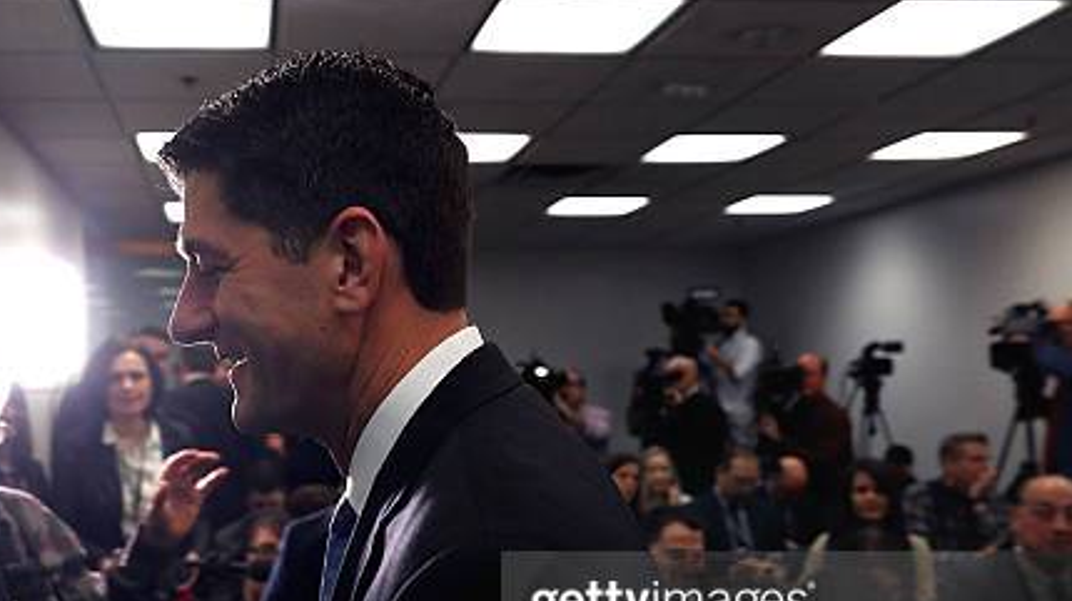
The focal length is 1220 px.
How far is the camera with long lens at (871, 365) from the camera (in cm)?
730.5
